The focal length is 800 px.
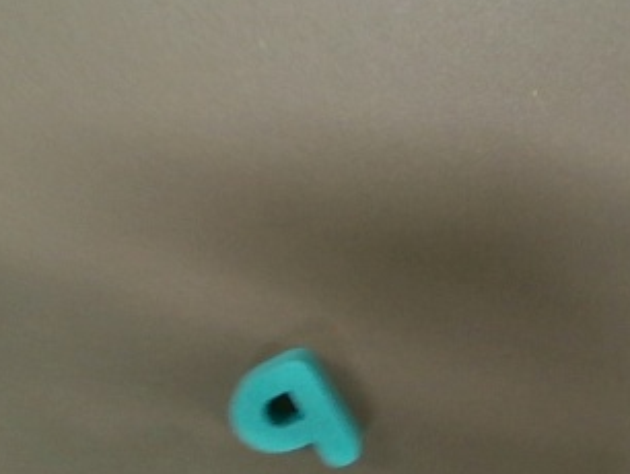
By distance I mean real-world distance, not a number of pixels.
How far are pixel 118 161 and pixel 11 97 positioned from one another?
2.9 cm

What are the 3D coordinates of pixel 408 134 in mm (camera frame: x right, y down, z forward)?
(22, -24, 187)

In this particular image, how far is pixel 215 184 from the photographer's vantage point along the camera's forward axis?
0.641ft

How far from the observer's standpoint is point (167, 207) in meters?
0.198

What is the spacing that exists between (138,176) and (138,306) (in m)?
0.033

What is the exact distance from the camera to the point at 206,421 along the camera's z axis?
212 millimetres

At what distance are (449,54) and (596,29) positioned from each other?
3.3 cm

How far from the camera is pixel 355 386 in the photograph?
8.06 inches

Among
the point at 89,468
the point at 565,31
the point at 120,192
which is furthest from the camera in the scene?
the point at 89,468

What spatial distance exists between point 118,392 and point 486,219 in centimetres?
10.5

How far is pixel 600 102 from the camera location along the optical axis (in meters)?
0.179

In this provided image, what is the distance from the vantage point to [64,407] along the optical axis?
21.6 centimetres

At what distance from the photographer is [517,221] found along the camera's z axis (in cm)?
18.9

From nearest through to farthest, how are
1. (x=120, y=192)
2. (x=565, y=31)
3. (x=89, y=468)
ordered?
(x=565, y=31), (x=120, y=192), (x=89, y=468)

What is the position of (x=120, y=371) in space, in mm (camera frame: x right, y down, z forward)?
(-50, 35, 211)

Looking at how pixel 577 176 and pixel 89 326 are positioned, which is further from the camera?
pixel 89 326

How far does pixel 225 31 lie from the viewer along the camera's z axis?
0.610 feet

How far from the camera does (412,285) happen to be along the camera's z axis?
0.196 meters

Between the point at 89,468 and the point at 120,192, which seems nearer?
the point at 120,192

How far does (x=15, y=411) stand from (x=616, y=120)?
17.0cm

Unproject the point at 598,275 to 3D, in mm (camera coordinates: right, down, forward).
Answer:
(69, 9, 189)

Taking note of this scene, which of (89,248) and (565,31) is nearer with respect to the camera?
(565,31)

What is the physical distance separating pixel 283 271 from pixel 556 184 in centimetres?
7.0
